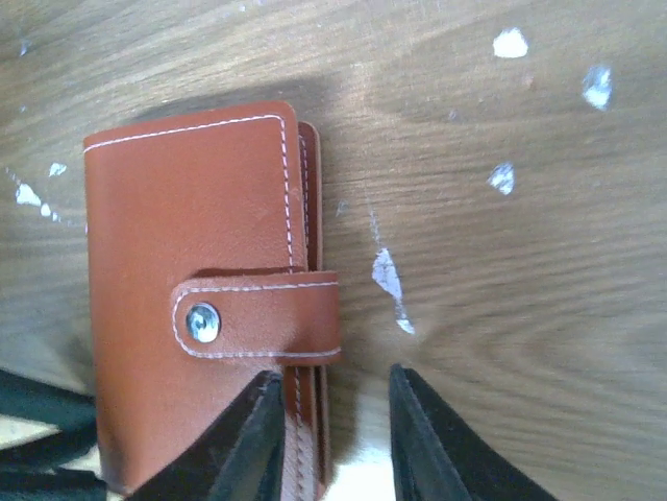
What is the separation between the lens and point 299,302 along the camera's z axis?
95 mm

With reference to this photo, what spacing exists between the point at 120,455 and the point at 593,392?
4.89 inches

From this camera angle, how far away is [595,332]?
0.09 meters

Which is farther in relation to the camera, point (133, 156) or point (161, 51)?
point (161, 51)

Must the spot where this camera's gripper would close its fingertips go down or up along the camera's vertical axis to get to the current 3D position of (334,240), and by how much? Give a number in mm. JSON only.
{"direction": "up", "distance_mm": 36}

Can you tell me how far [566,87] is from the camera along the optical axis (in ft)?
0.30

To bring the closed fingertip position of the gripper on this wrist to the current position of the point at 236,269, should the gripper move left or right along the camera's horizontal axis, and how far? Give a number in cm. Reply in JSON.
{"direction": "left", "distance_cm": 2.5}

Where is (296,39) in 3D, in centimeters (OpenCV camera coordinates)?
(-1.1, -6.0, 11.3)

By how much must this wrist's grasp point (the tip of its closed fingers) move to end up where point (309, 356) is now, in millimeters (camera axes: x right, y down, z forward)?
(-7, -9, -1)

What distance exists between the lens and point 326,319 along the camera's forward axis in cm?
9.6

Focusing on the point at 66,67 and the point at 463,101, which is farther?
the point at 66,67

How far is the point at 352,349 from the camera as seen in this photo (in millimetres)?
111

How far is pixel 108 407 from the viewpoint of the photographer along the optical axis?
117mm

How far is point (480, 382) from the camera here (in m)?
0.10

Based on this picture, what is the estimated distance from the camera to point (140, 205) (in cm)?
10.8

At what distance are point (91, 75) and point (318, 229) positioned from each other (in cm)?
10.5

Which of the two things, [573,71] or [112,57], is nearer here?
[573,71]

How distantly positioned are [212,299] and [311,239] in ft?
0.09

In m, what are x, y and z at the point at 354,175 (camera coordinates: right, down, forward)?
(0.005, -0.020, 0.109)

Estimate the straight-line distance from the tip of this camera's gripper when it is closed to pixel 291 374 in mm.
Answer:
12

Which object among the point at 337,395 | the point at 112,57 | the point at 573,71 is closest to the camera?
the point at 573,71

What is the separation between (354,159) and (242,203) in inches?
1.26

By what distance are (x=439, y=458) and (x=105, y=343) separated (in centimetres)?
10.0

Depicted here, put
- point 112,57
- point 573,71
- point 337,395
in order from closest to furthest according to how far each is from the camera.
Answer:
point 573,71, point 337,395, point 112,57

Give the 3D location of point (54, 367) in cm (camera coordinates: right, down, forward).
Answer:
(-10.6, 4.4, 15.2)

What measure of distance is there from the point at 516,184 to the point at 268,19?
0.271 ft

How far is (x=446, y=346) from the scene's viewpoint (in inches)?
4.01
